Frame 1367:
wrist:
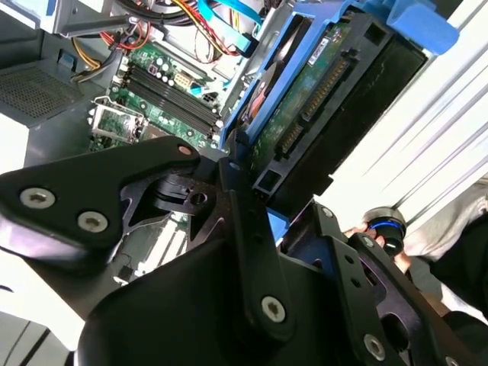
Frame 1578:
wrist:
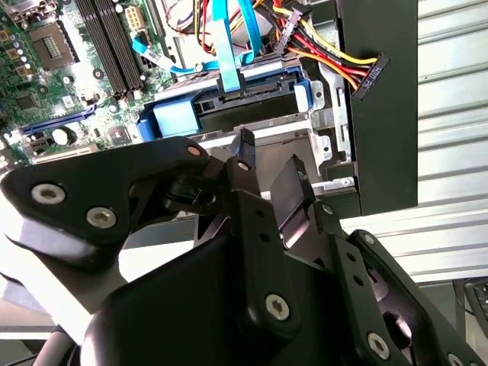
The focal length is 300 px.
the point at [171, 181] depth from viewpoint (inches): 4.0
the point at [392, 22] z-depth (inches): 5.8
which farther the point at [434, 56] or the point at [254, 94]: point at [434, 56]
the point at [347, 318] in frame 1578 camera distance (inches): 2.9
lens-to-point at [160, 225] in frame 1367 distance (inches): 19.8
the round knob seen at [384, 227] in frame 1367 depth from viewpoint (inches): 17.8
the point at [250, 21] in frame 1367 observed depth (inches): 14.1
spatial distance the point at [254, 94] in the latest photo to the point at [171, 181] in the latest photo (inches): 4.4
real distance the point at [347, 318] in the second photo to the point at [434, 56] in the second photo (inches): 13.0
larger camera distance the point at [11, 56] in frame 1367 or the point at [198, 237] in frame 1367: point at [11, 56] in frame 1367
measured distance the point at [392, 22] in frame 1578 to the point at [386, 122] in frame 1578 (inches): 2.0
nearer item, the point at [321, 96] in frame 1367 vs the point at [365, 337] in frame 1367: point at [365, 337] in frame 1367
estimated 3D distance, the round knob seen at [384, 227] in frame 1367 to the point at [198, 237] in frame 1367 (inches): 16.4
